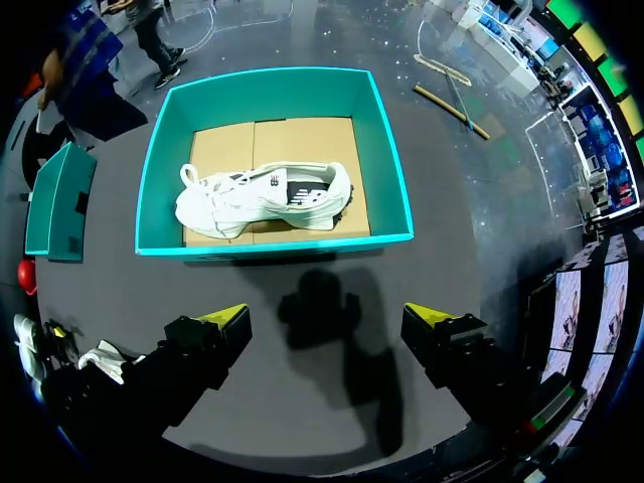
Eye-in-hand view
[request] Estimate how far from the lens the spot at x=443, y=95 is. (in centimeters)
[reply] Approx. 154.8 cm.
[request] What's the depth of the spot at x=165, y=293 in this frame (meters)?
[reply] Approx. 0.319 m.
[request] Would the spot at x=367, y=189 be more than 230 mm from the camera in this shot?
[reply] Yes.
